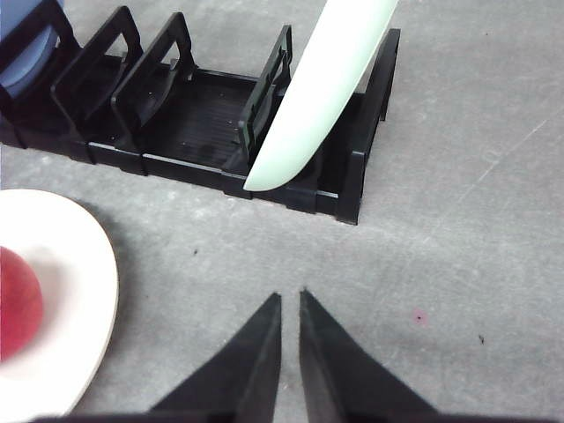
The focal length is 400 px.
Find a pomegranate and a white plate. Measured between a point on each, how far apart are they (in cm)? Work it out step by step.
Pomegranate: at (18, 302), depth ~ 23.4 cm
White plate: at (76, 281), depth ~ 28.3 cm
Difference across the image ~ 0.9 cm
Depth difference = 28.3 - 23.4 = 4.9 cm
Total distance = sqrt(difference across the image**2 + depth difference**2) = sqrt(0.9**2 + 4.9**2) = 5.0 cm
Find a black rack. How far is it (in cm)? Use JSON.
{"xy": [203, 124], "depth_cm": 34.8}
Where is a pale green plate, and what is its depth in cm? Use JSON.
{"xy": [321, 88], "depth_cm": 17.0}
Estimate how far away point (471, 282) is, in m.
0.26
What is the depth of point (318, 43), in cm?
15.9
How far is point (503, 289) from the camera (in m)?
0.26
